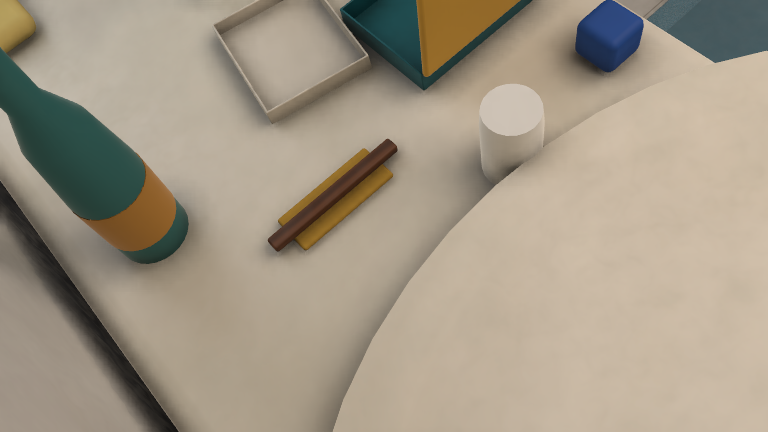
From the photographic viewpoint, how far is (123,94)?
100.6 centimetres

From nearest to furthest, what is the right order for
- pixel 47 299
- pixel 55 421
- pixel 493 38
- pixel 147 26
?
pixel 55 421 < pixel 47 299 < pixel 493 38 < pixel 147 26

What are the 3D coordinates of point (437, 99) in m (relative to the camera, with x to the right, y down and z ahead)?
(0.067, -0.146, 0.921)

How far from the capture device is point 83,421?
0.643 metres

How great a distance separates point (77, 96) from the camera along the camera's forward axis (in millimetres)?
1018

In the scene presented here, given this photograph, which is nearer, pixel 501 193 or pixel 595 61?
pixel 501 193

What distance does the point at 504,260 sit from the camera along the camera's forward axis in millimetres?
760

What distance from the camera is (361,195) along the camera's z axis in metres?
0.869

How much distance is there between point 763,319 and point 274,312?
1.653ft

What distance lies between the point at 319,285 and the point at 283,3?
430 mm

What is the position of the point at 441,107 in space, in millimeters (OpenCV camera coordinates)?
(72, -135, 915)

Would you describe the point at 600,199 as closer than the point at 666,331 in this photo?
No

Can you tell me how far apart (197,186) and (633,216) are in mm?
518

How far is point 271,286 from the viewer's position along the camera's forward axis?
0.842m

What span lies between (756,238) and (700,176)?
0.085m

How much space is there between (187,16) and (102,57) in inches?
5.24

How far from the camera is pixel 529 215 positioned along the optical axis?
0.774m

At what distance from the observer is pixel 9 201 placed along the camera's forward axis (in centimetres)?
108.5

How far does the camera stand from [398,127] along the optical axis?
912mm

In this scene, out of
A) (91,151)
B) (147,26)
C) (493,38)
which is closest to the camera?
(91,151)

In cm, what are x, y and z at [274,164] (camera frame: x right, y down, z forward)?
(-13.7, -6.4, 91.6)

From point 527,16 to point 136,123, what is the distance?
0.535 meters

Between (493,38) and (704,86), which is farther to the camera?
(493,38)
